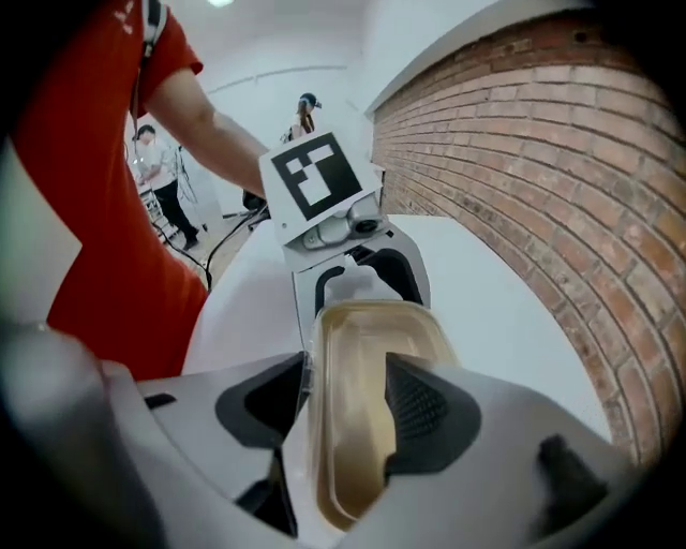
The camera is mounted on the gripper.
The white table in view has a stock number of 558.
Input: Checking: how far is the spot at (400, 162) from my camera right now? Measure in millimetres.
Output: 1103 mm.
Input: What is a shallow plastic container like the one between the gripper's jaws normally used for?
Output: It is normally used for holding food or other small items.
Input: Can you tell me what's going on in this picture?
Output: A gripper holds a shallow container over a white table while another device with a black-and-white marker is held at the far side, with people and a brick wall around.
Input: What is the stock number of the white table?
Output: The white table's stock number is 558.
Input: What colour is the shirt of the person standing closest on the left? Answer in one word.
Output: Red
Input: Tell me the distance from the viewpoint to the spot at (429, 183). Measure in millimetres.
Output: 766 mm.
